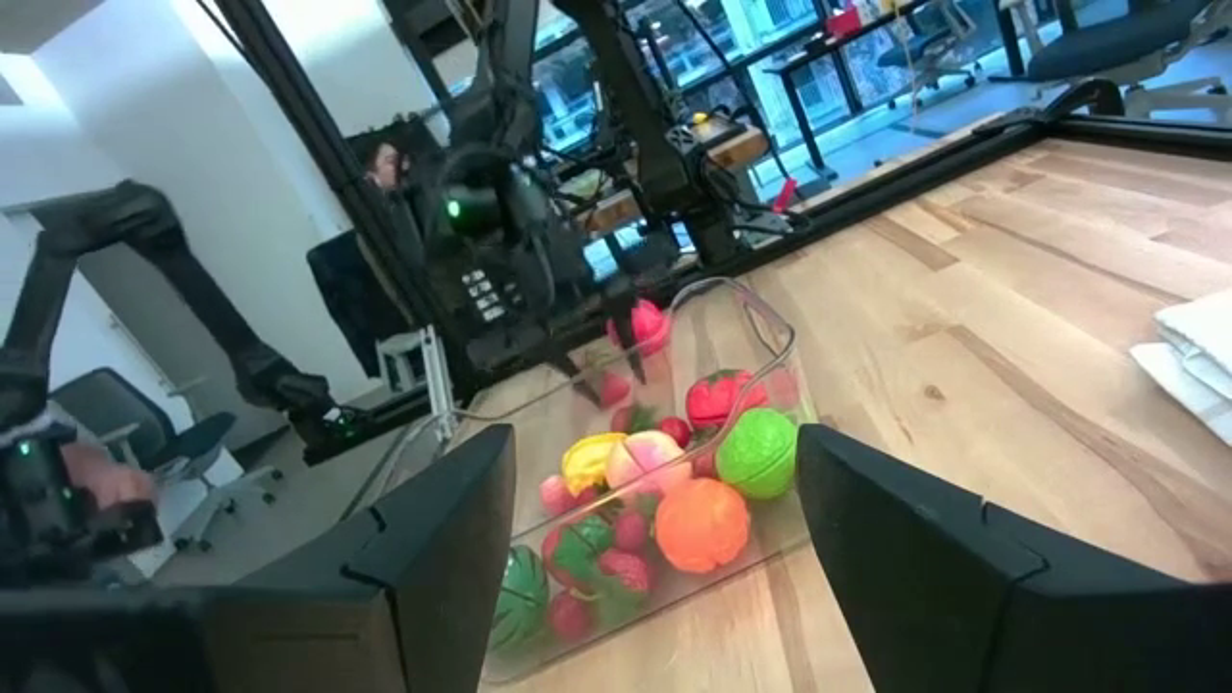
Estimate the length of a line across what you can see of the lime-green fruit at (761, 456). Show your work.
True size ≈ 4.3 cm
Endpoints: (739, 489), (788, 418)
Apparent size = √((788 − 739)² + (489 − 418)²) = 86 px
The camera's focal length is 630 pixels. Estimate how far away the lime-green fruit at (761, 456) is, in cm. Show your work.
Depth = focal length × true size ÷ apparent size = 630 × 4.3 ÷ 86 = 31.5 cm
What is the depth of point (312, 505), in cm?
350.0
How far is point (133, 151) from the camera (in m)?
3.669
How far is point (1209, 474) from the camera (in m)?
0.259
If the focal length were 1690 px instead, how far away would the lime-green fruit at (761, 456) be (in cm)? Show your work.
Depth = focal length × true size ÷ apparent size = 1690 × 4.3 ÷ 86 = 84.5 cm
